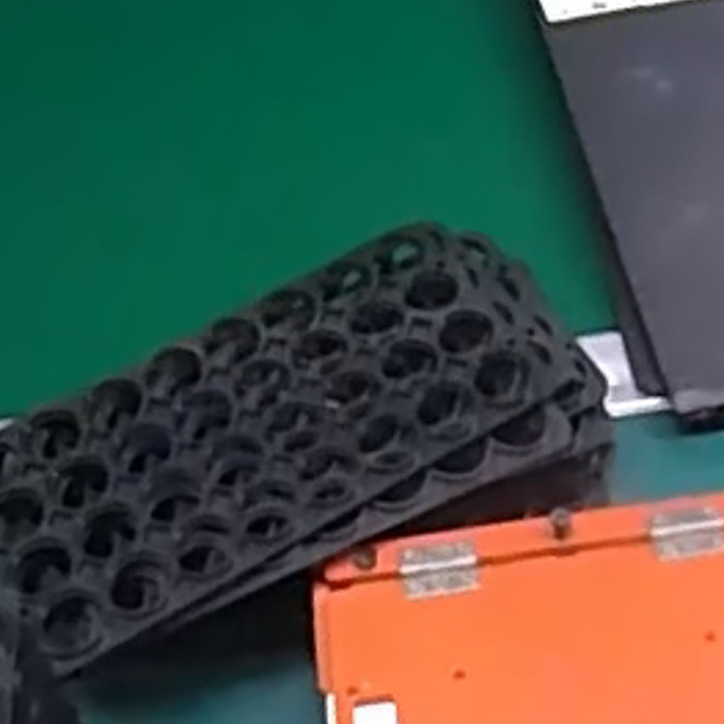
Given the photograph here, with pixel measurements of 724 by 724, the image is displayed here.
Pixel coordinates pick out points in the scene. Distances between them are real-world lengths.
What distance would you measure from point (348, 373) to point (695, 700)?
0.17 meters

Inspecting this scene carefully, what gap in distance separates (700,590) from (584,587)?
3.7cm

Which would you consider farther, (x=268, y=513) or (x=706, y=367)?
(x=706, y=367)

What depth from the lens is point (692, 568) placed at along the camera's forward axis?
0.50 meters

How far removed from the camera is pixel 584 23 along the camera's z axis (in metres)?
0.71

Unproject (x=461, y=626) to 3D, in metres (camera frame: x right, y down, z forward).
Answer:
(0.032, 0.085, 0.498)

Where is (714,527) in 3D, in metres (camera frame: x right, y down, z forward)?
(0.118, 0.055, 0.505)

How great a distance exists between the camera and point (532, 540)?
513mm

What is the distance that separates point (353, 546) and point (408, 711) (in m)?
0.06

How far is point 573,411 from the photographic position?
1.785 ft

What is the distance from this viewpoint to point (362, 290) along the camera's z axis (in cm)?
57.2

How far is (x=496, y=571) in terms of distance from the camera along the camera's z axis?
0.51m

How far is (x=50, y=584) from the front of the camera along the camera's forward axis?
51.1cm

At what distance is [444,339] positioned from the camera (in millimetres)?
552

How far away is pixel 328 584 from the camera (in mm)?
515

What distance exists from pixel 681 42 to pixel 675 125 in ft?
0.18

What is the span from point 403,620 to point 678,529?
9.6cm

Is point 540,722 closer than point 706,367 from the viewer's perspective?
Yes

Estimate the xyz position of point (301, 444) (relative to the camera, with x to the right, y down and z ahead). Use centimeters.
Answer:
(-2.0, 2.8, 53.1)

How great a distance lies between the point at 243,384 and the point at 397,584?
0.09 meters
